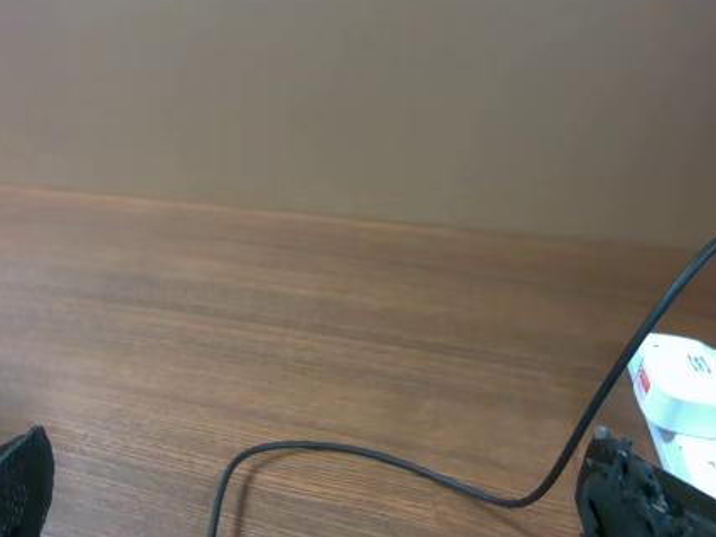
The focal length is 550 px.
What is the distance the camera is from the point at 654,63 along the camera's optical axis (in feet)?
1.678

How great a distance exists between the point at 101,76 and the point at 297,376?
447 millimetres

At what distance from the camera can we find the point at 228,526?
0.276m

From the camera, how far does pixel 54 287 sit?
1.549ft

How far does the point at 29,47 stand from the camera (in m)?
0.601

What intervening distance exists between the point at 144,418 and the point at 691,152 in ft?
1.768

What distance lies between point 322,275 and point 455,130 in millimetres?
208

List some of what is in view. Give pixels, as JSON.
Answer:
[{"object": "cable", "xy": [381, 457]}]

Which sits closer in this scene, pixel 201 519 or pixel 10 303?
pixel 201 519

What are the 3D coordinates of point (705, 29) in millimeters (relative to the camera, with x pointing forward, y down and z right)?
(494, -209, 301)

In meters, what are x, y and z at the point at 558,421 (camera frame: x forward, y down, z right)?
(0.356, 0.097, 0.126)

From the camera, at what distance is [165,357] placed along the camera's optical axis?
39.3 cm

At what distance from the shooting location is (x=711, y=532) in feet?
0.222

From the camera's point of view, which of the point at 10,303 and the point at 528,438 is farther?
the point at 10,303

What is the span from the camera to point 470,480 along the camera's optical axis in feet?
1.022

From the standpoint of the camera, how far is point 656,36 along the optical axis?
501 millimetres

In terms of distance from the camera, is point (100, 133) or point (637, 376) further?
point (100, 133)

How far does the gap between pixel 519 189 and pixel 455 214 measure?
71 millimetres
